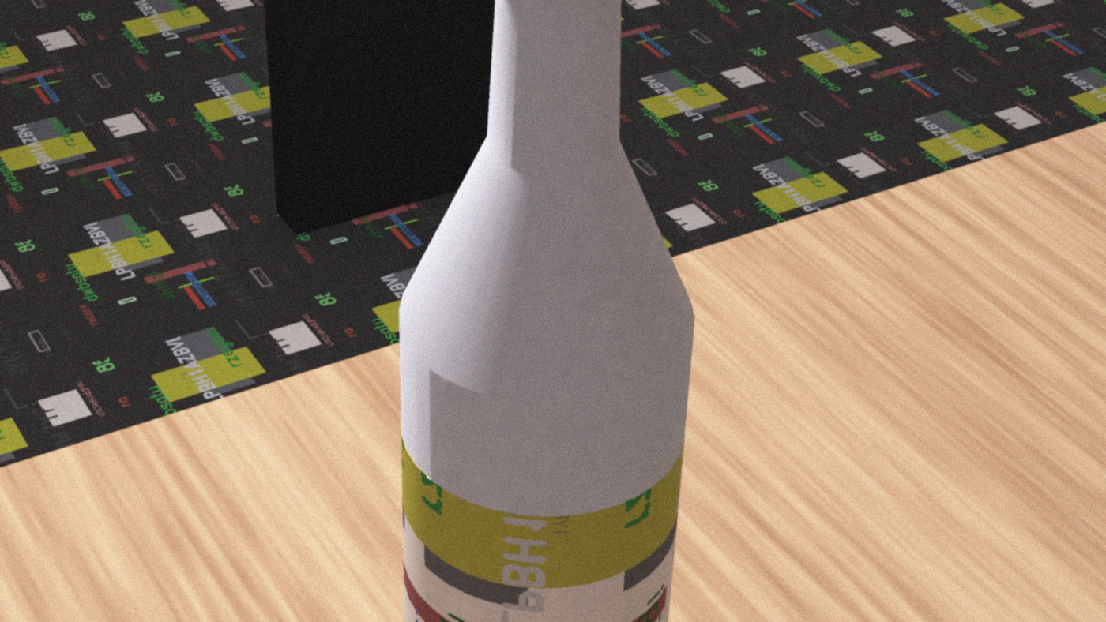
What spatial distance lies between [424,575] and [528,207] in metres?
0.118

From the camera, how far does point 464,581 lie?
51.6 cm

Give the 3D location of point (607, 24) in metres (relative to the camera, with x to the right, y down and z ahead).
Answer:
(0.012, -0.065, 0.448)

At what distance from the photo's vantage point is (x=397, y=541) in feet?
2.322

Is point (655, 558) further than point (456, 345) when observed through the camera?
Yes

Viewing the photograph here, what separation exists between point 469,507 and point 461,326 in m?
0.052

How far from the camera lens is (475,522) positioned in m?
0.502

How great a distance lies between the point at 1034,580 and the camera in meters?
0.701

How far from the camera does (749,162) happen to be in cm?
220.3

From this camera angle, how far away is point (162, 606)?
0.677 m

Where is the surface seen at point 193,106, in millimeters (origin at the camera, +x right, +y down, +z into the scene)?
(-414, -235, 2265)

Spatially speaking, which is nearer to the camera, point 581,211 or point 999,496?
point 581,211

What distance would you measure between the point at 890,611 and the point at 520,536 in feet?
0.754

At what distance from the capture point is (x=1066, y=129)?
90.02 inches

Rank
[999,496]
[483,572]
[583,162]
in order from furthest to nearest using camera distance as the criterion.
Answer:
[999,496], [483,572], [583,162]

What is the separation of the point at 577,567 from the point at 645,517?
2.2 cm

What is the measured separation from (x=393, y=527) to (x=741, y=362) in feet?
0.560

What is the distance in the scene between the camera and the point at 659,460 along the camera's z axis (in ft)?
1.652

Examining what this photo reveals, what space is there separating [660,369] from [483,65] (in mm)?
1602

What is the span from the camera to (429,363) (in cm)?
48.5

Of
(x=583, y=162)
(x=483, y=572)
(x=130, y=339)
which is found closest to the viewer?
(x=583, y=162)

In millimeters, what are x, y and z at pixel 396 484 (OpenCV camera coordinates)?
(-58, 65, 734)
